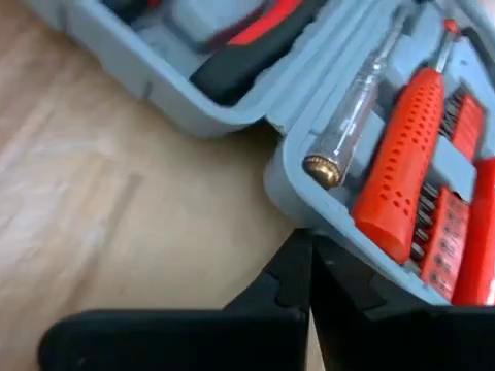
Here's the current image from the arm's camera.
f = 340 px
> Distance and direction, both horizontal and vertical, from the gripper's aim to the red screwdriver @ (403, 164) in cm? Answer in a sentence.
Shift 3.5 cm to the right and 2.2 cm up.
> In gripper-forward terms, how far away is the red screwdriver @ (403, 164) from the tips in cm? Tell me briefly.
2.4 cm from the fingertips.
